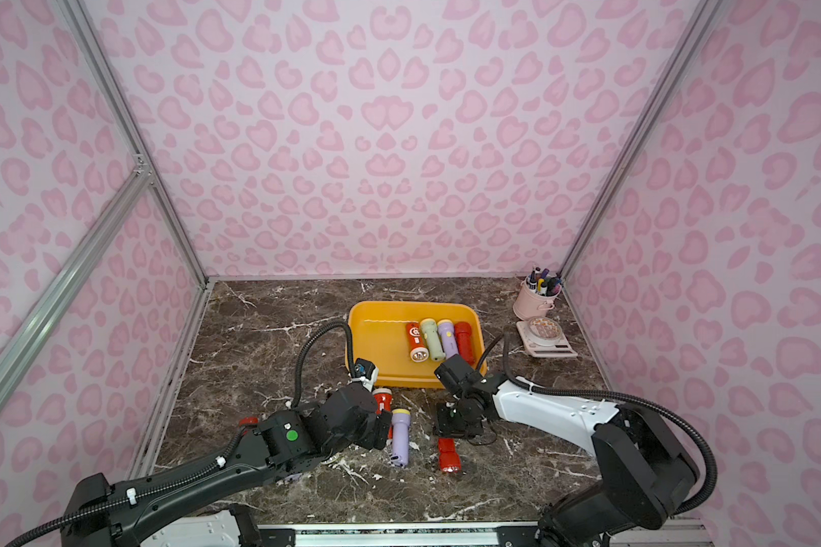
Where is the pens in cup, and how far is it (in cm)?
(540, 281), 102.1 cm
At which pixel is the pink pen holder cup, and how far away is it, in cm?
(530, 305), 105.3 cm
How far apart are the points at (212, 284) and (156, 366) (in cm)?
32.4
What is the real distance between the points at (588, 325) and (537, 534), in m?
0.661
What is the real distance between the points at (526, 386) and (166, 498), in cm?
52.3
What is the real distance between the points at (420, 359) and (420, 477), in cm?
29.2
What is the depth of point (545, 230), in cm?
114.3
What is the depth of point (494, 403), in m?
0.632
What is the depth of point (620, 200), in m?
1.007
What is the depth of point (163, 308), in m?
1.073
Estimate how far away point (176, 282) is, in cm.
114.0
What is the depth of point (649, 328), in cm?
92.1
